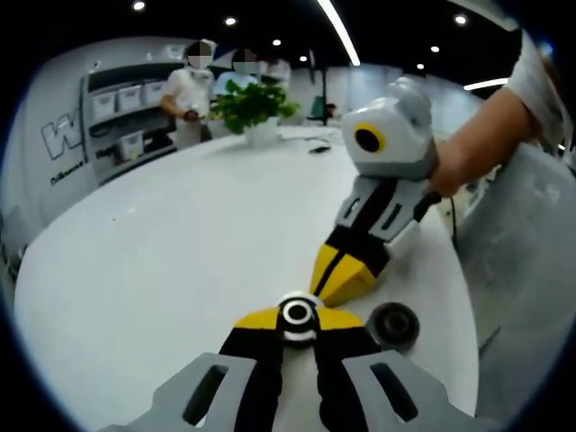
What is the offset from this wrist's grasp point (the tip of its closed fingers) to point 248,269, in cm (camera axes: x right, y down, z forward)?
(-4.8, -1.0, 6.8)

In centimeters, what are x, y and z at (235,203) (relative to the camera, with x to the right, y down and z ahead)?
(-9.7, -2.9, 30.7)

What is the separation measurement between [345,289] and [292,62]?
5885 mm

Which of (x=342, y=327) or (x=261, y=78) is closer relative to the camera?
(x=342, y=327)

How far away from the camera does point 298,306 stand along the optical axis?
12.7cm

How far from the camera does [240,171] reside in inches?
18.32

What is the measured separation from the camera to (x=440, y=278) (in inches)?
6.09

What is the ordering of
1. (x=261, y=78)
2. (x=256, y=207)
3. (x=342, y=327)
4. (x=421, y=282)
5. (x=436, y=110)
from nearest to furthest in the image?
(x=342, y=327) → (x=421, y=282) → (x=256, y=207) → (x=261, y=78) → (x=436, y=110)

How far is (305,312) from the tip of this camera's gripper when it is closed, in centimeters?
1.0

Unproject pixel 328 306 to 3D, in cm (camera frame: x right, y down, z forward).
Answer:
(2.9, 7.0, 14.4)

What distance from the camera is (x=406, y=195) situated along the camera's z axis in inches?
5.41

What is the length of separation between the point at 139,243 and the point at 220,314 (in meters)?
0.191

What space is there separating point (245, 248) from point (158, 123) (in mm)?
2797

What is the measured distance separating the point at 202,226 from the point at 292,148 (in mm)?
545

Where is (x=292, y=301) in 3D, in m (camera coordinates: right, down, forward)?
(0.000, 0.058, 0.129)

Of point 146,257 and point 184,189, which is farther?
point 184,189

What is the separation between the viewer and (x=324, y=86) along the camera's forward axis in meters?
1.665

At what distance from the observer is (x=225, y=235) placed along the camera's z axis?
0.760ft

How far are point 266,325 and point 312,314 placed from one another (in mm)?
42

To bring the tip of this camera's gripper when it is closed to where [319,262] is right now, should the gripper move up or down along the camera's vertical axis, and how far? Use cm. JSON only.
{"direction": "up", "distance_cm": 2.3}

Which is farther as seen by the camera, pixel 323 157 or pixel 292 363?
pixel 323 157

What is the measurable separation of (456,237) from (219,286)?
0.319 meters

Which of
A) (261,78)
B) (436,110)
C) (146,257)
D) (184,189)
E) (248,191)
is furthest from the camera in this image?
(436,110)

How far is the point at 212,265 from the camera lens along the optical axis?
0.187 meters

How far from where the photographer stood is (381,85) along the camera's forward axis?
144.94 inches

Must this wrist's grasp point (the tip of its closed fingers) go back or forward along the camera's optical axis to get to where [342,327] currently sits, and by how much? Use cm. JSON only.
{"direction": "back", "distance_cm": 3.1}

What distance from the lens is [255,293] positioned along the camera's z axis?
15.7 centimetres
